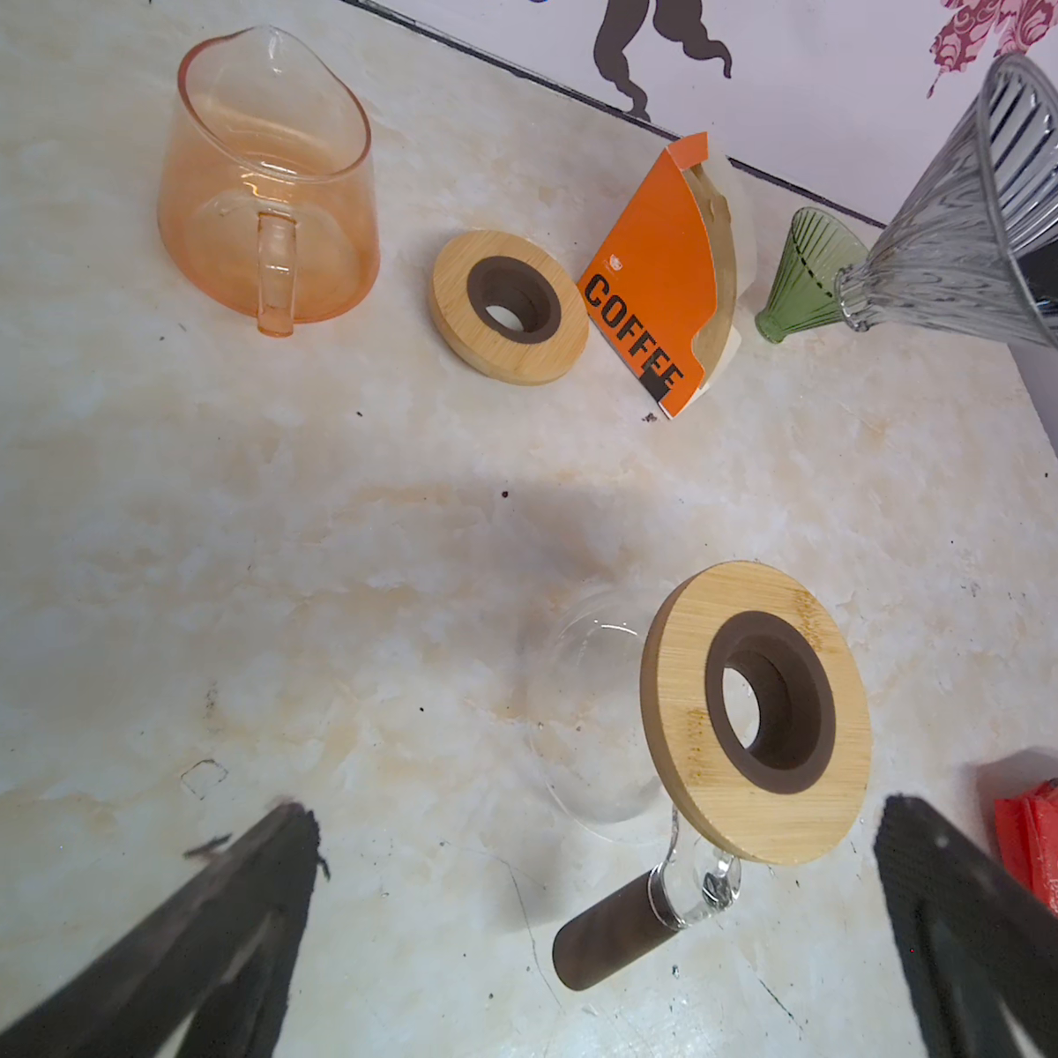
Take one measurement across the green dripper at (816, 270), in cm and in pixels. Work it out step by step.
Real size ≈ 9.2 cm
Opposite edges: (794, 331), (836, 218)
Size in pixels = √((836 - 794)² + (331 - 218)²) = 121 px
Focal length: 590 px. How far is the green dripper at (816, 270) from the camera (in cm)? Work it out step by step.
Distance = focal length × real size / size in pixels = 590 × 9.2 / 121 = 44.9 cm
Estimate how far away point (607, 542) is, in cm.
35.8
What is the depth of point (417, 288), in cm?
36.2
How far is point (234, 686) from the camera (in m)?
0.25
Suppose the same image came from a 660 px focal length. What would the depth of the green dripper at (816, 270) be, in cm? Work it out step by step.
Distance = focal length × real size / size in pixels = 660 × 9.2 / 121 = 50.2 cm
